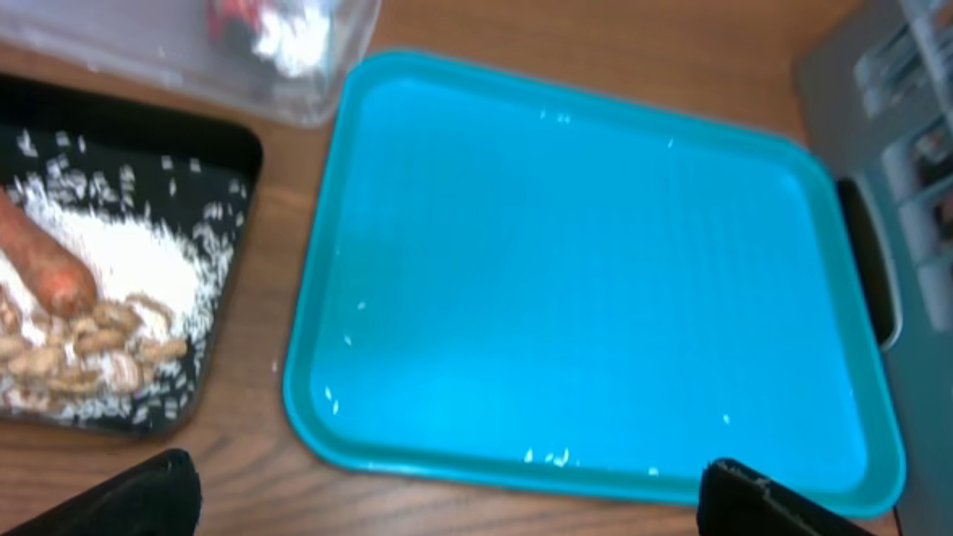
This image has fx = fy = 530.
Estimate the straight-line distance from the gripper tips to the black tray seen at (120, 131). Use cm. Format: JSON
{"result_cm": 33.2}
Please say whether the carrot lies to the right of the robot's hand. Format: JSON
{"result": false}
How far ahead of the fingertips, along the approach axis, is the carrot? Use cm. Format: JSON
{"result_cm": 17.3}
